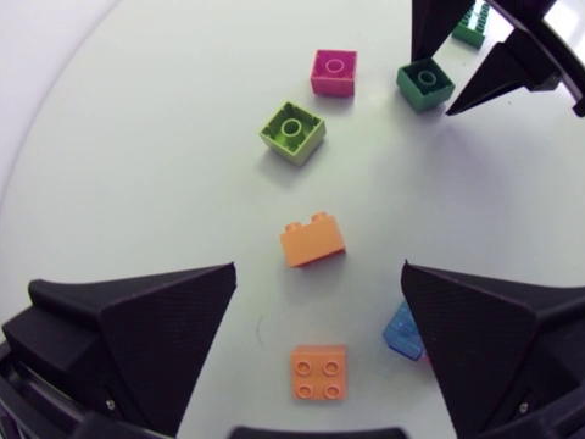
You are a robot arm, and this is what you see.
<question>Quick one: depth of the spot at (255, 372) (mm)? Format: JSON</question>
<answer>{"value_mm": 167}</answer>
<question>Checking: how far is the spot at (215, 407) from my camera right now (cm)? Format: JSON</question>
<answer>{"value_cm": 16.7}</answer>
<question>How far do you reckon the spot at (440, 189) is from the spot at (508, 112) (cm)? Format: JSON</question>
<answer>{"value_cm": 10.0}</answer>
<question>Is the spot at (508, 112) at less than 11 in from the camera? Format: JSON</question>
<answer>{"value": true}</answer>
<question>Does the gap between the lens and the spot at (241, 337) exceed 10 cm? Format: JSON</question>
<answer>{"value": true}</answer>
